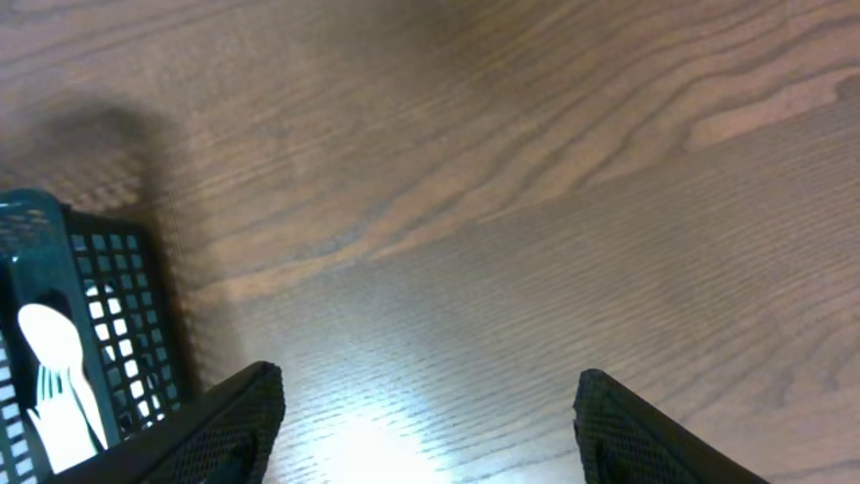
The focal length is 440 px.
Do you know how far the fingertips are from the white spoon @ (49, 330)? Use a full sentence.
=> Measured at the fingertips, my distance to the white spoon @ (49, 330) is 319 millimeters.
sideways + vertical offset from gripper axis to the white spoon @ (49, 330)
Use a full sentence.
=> The in-plane displacement from the gripper axis to the white spoon @ (49, 330) amounts to 253 millimeters to the left and 103 millimeters down.
